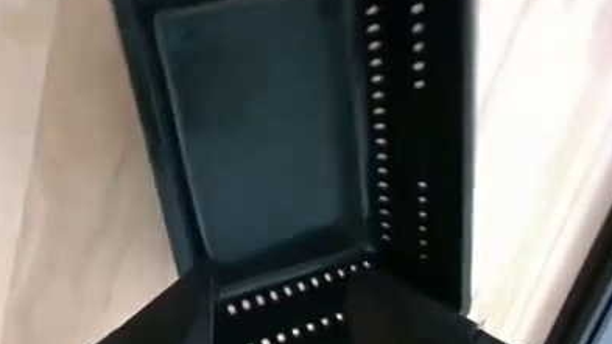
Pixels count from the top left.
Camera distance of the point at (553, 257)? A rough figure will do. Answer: 354 mm
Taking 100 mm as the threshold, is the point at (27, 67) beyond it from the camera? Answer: Yep
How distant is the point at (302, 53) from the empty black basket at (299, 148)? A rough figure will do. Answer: 42 mm
